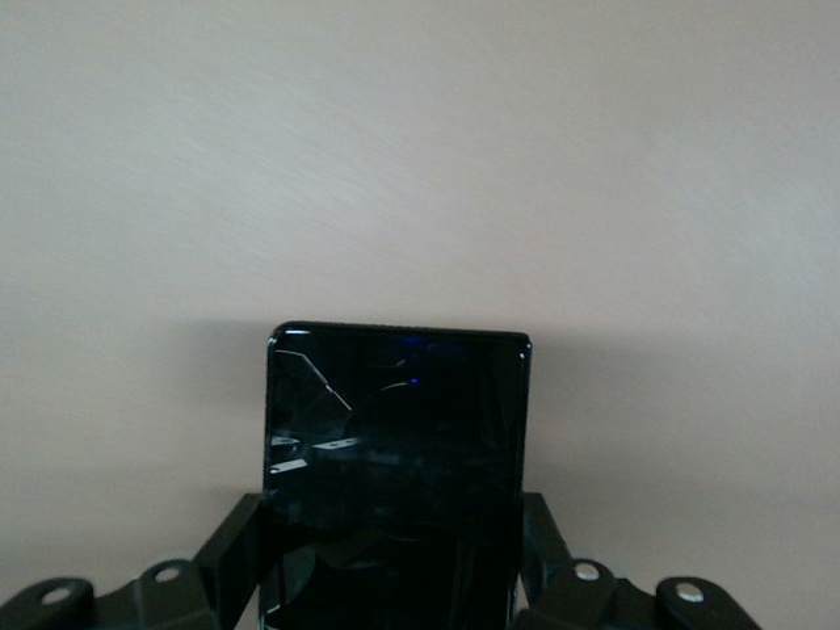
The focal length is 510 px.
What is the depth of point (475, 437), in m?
0.13
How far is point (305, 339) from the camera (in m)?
0.13
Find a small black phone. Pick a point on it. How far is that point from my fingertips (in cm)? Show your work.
Where the fingertips would meet: at (392, 513), depth ≈ 16.4 cm
Small black phone: at (395, 425), depth ≈ 13.3 cm
Forward = object depth - fingertip depth = 13.3 - 16.4 = -3.1 cm
Right of the fingertips ≈ 0.3 cm
Down from the fingertips ≈ -3.5 cm
Straight-line distance = √(forward² + right² + down²) = √((-3.1)² + 0.3² + (-3.5)²) = 4.7 cm
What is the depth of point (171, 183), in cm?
17.2
